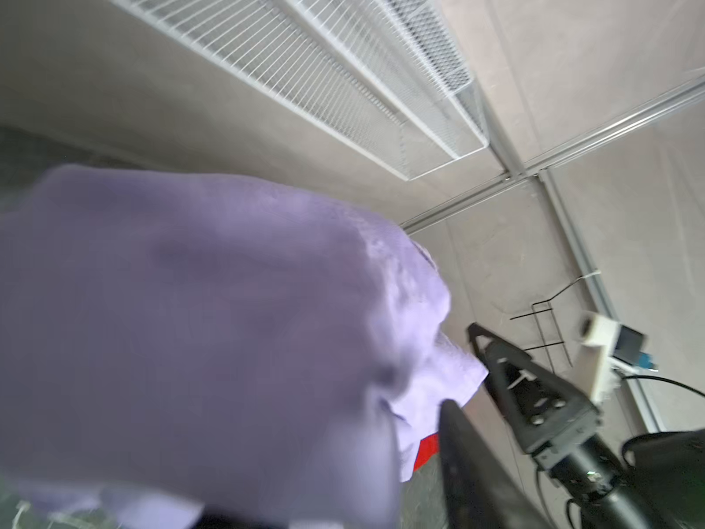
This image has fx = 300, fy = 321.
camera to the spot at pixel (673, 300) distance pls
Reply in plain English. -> As far as I can tell, the spot at pixel (673, 300) is 0.560 m from the camera.
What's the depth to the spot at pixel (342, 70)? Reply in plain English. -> In this image, the depth of the spot at pixel (342, 70) is roughly 0.391 m.
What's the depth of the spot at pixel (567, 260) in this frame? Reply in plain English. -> The z-distance from the camera to the spot at pixel (567, 260) is 0.687 m.
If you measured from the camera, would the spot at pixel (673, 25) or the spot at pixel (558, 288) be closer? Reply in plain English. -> Of the spot at pixel (673, 25) and the spot at pixel (558, 288), the camera is closer to the spot at pixel (673, 25).
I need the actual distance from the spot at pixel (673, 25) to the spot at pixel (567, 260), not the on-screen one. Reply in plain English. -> The direct distance between the spot at pixel (673, 25) and the spot at pixel (567, 260) works out to 0.433 m.
